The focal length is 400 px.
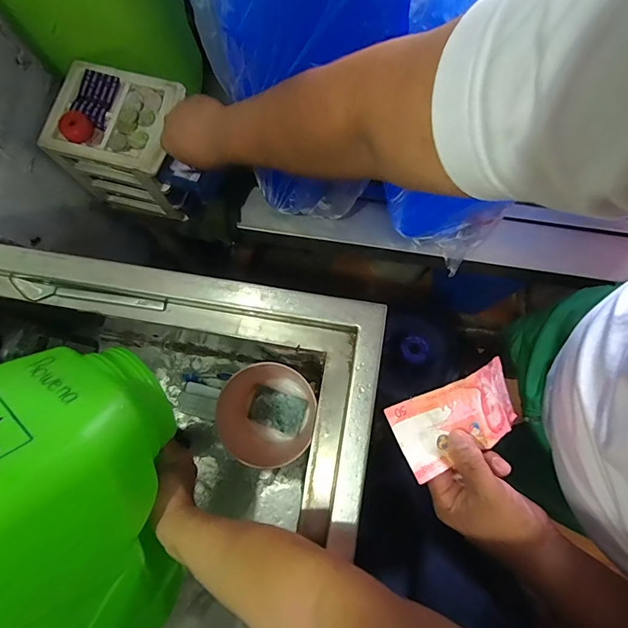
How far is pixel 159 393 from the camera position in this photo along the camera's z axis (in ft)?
1.26

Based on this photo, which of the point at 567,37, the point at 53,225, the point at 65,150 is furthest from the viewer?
the point at 53,225

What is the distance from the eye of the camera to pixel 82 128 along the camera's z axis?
513 mm

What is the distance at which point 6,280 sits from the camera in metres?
0.42

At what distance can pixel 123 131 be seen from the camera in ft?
1.72

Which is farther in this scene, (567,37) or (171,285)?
(171,285)

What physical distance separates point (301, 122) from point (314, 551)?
31.1 centimetres

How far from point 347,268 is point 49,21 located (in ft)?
2.83

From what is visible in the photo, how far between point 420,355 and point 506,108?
23.94 inches

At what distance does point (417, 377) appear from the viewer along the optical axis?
2.832ft

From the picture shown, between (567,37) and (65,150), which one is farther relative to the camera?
(65,150)

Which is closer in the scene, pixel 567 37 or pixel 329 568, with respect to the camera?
pixel 567 37

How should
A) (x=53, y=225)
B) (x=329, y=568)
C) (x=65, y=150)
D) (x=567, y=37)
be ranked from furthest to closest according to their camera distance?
1. (x=53, y=225)
2. (x=65, y=150)
3. (x=329, y=568)
4. (x=567, y=37)

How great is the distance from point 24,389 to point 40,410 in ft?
0.11

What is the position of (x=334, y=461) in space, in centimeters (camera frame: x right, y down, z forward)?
(1.9, 13.8, 37.5)

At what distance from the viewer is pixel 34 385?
0.34 metres

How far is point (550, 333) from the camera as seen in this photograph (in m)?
0.61

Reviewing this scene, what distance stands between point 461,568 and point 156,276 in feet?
1.23

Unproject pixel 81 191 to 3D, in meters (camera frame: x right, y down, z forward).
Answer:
(-0.363, -0.191, 0.627)

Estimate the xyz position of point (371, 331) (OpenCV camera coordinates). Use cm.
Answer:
(5.4, 1.6, 37.5)

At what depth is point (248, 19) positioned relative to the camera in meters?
0.32

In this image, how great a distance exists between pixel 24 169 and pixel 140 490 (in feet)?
1.44

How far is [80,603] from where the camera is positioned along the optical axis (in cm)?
33.7
